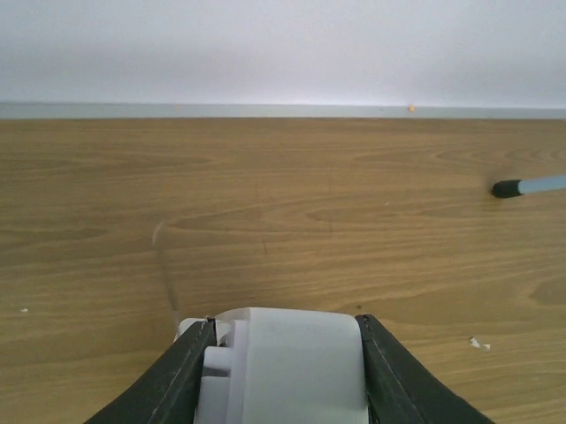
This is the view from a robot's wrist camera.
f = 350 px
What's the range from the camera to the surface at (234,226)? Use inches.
The surface at (234,226) sits about 12.3 in away.
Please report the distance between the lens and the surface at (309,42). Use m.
Depth: 0.341 m.
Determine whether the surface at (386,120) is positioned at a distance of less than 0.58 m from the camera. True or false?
True
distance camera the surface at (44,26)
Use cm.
The surface at (44,26) sits about 28.9 cm away.
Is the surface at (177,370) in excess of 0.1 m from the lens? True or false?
False
